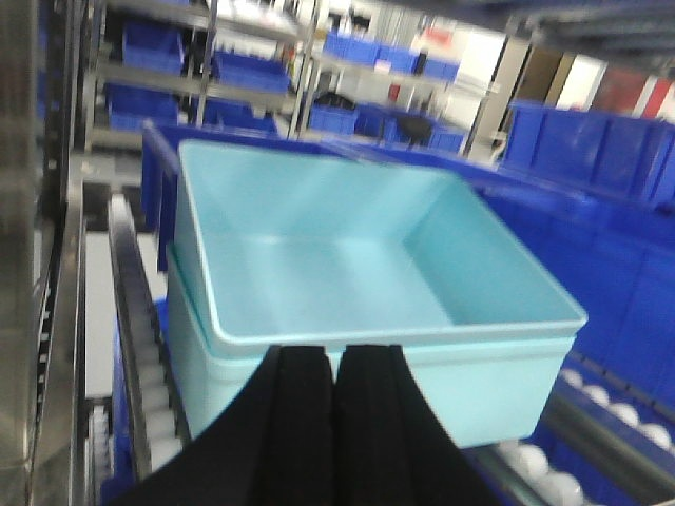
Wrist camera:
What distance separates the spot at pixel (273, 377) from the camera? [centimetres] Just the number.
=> 10.6
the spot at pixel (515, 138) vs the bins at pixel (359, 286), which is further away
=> spot at pixel (515, 138)
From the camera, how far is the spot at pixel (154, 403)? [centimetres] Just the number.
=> 45.9
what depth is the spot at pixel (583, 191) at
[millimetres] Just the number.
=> 1004
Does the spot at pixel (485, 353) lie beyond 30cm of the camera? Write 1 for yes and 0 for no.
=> 1
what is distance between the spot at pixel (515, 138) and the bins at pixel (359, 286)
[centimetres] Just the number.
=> 74.0
